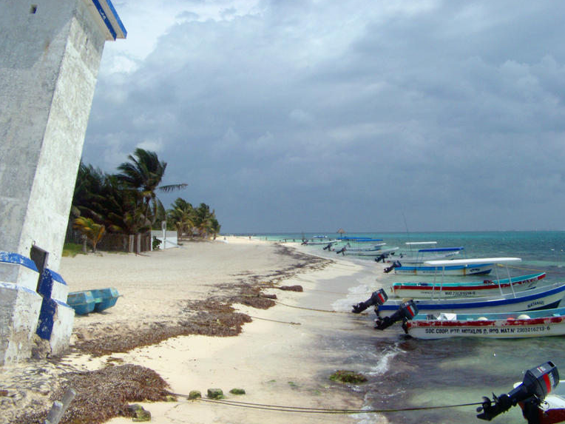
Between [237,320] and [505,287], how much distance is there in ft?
55.2

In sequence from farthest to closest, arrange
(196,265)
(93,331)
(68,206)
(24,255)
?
(196,265) > (93,331) > (68,206) > (24,255)

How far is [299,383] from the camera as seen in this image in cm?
752

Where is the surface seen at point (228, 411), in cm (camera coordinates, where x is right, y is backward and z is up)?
(-84, -587, -314)

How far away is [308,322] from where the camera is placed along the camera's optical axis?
43.0 feet

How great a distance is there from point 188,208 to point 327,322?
185 feet

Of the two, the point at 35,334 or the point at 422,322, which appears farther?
the point at 422,322

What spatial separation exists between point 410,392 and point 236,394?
3.59m

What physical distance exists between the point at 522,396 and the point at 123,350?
718 centimetres

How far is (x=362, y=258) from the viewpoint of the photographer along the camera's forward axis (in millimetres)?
52594

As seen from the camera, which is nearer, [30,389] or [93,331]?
[30,389]

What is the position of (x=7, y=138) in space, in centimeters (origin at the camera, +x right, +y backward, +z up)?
(-442, -596, 117)

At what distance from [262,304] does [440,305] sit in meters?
6.80

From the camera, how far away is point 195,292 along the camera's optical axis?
1553 cm

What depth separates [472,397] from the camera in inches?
292

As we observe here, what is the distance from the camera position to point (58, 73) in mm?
6157

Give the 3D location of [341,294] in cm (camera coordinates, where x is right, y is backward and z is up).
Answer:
(330, -2088, -462)

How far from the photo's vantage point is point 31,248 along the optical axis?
592 cm

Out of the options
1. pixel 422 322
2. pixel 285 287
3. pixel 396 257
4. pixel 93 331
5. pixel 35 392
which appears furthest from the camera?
pixel 396 257

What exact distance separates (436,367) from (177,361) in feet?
20.8

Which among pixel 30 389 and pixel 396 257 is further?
pixel 396 257

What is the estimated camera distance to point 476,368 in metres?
9.34

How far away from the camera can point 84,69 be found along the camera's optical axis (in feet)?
22.6
